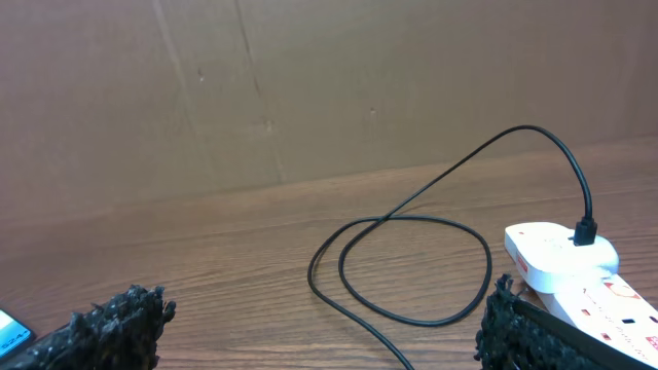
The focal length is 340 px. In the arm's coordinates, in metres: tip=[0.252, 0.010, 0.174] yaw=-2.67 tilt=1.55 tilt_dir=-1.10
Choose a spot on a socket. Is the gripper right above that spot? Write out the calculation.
Socket: pixel (571, 272)
Spot straight below the gripper: below the picture
Gap right in the picture ~ 0.173 m
Gap up in the picture ~ 0.137 m
Picture right, in the arm's axes = (cos(yaw), sin(yaw)) = (cos(-2.67), sin(-2.67)) = (-0.891, -0.454)
Picture up, in the arm's axes = (-sin(yaw), cos(yaw)) = (0.454, -0.891)
Move = gap right * picture right + gap up * picture up = 0.173 * (-0.891, -0.454) + 0.137 * (0.454, -0.891) = (-0.092, -0.201) m
New position = tip + move = (0.252, 0.010) + (-0.092, -0.201) = (0.160, -0.191) m
Distance to move = sqrt((-0.092)**2 + (-0.201)**2) = 0.221 m
Lined up (within 0.02 m)? 0.221 >= 0.02, so no
